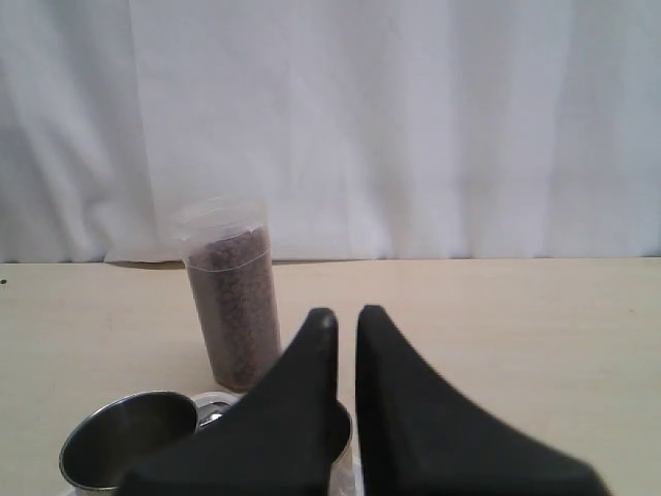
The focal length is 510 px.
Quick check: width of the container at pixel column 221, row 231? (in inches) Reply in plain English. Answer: A grasp on the container at pixel column 221, row 231 requires a jaw opening of about 2.9 inches.
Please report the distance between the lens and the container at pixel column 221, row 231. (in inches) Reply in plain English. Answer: In camera coordinates, the container at pixel column 221, row 231 has a depth of 17.1 inches.
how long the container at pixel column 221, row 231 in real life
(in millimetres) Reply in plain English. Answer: The real-world length of the container at pixel column 221, row 231 comes to approximately 186 millimetres.
